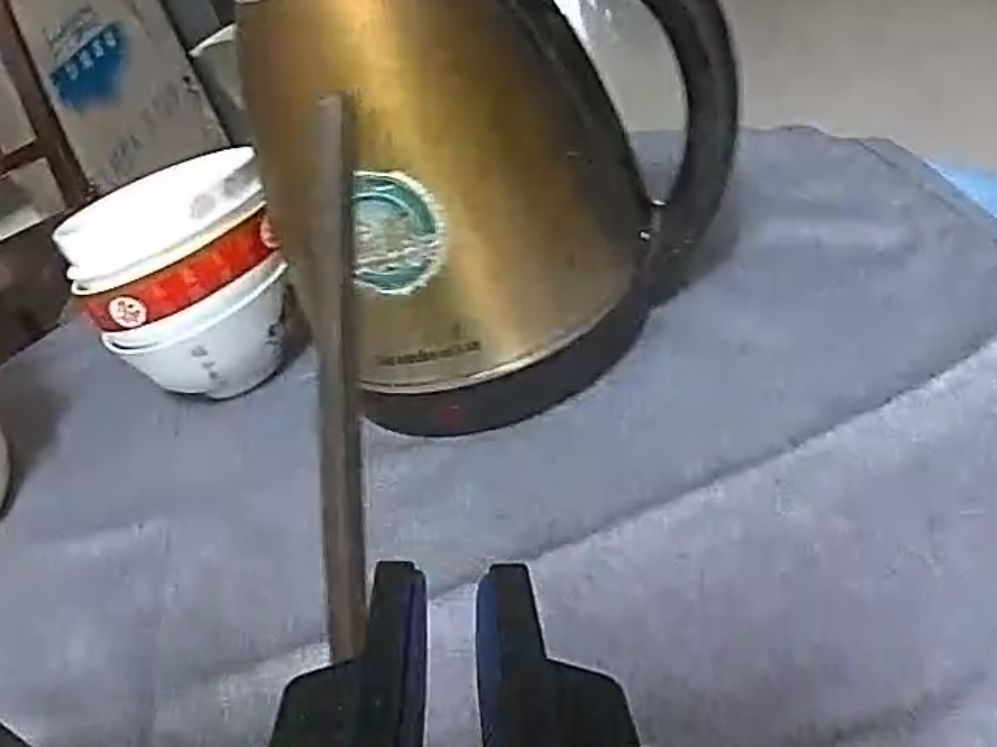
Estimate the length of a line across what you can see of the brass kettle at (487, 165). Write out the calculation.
Physical span ≈ 18.8 cm
Edges: (255, 137), (721, 195)
Span in pixels = √((721 − 255)² + (195 − 137)²) = 470 px
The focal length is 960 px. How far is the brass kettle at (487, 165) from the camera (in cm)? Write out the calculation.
Depth = focal length × physical span / span in pixels = 960 × 18.8 / 470 = 38.4 cm
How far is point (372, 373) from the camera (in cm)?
39.2
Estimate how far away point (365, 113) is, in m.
0.336
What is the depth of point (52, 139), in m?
1.417
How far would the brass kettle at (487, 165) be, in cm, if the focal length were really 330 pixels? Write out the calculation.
Depth = focal length × physical span / span in pixels = 330 × 18.8 / 470 = 13.2 cm
